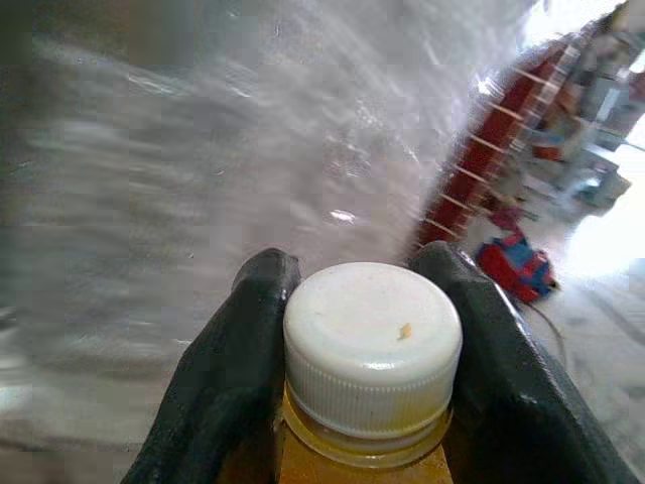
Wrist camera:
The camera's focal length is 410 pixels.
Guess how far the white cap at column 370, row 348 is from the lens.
The white cap at column 370, row 348 sits 2.3 inches from the camera.
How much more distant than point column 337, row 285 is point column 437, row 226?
The range offset of point column 437, row 226 beyond point column 337, row 285 is 20.4 inches.
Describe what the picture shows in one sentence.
Two black gripper fingers hold a bottle with a white ribbed cap in front of a shiny, greyish, plastic-like surface, with a blurry, cluttered room and a red and blue bag on the floor at the right.
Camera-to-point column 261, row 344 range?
The camera sees point column 261, row 344 at a depth of 2.4 inches.
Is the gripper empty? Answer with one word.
No
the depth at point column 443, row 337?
The distance from the camera to point column 443, row 337 is 2.4 inches.
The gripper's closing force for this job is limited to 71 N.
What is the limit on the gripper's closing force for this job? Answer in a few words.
71 N
